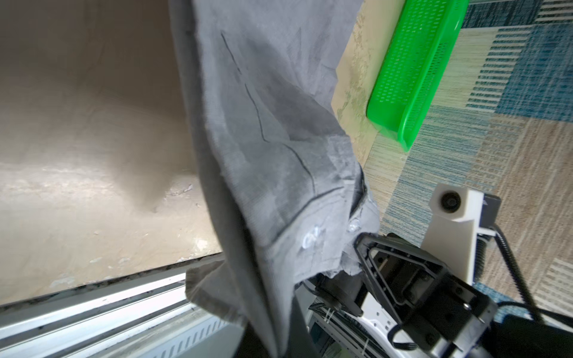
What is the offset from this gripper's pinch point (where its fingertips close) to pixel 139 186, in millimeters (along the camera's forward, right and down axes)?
(72, -112, -41)

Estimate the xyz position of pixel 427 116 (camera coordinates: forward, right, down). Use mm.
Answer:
(615, 471, -163)

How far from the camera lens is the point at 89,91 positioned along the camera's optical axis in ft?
0.413

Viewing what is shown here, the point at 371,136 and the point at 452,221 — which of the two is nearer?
the point at 452,221

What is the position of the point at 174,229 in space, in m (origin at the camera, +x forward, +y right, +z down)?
(0.205, -0.102, 0.054)

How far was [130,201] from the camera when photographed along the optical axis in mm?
165

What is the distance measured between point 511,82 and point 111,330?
90.8cm

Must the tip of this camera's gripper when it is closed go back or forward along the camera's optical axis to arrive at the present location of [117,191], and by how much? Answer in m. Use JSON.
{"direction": "forward", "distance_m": 0.062}

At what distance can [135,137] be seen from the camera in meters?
0.152

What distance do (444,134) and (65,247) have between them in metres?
0.800

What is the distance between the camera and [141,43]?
13.6 centimetres

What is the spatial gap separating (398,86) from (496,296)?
1.777 ft

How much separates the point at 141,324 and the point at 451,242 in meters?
0.333

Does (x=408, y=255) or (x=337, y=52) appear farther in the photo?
(x=337, y=52)

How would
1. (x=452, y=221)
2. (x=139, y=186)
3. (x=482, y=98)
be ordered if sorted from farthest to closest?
(x=482, y=98) > (x=452, y=221) > (x=139, y=186)

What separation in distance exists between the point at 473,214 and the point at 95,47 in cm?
32.2

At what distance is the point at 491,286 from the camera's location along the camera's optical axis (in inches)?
19.63

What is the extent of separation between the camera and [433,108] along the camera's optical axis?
60.9cm

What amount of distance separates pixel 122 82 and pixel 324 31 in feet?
0.793

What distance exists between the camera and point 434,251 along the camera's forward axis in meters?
0.216

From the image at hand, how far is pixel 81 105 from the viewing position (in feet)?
0.411

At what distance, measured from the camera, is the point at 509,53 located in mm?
525

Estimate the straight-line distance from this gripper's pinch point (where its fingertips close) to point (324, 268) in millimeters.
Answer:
35

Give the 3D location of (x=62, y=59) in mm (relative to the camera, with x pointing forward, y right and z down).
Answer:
(113, -121, -60)

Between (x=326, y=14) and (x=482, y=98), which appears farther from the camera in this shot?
(x=482, y=98)

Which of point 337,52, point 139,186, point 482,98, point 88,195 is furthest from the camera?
point 482,98

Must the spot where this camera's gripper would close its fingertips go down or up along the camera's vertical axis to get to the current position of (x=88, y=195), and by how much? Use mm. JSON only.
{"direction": "up", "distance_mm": 36}
